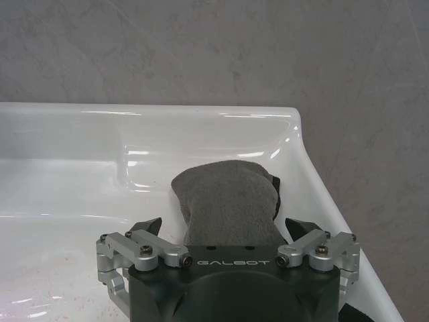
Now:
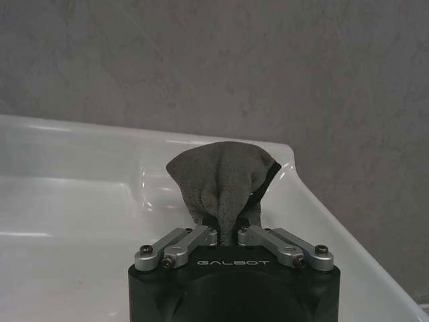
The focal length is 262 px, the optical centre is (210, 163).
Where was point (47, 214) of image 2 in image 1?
[33, 195]
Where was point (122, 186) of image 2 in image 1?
[109, 165]
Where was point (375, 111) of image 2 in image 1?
[423, 53]
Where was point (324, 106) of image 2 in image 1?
[342, 56]
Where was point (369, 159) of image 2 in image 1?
[416, 118]
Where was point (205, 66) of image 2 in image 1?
[178, 24]
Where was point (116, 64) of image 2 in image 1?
[82, 36]
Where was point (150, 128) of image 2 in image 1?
[133, 102]
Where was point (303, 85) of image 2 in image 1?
[309, 31]
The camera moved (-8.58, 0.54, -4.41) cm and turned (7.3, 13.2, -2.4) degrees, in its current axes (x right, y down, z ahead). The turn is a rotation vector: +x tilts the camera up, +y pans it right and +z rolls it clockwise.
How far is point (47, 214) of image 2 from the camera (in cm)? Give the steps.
Match in image 1: (33, 195)
Lens distortion: small
With the camera's turn undone = (33, 195) rotated by (-7.3, -13.2, 2.4) degrees = (-83, 230)
Parallax in x = -83 - 47 = -130 px
Pixels from centre = -83 - 210 = -293 px
Depth = (focal length * move right - pixels from centre * move ahead) / parallax = (262 * (-8.58) - (-293) * (-4.41)) / (-130) = (-2247.96 - 1292.13) / (-130) = -3540.09 / (-130) = 27.2 cm
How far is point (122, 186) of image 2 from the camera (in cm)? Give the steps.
Match in image 1: (109, 165)
Lens distortion: small
With the camera's turn undone = (109, 165) rotated by (-7.3, -13.2, 2.4) degrees = (29, 195)
Parallax in x = 29 - 122 = -93 px
Pixels from centre = 29 - 210 = -181 px
Depth = (focal length * move right - pixels from centre * move ahead) / parallax = (262 * (-8.58) - (-181) * (-4.41)) / (-93) = (-2247.96 - 798.21) / (-93) = -3046.17 / (-93) = 32.8 cm
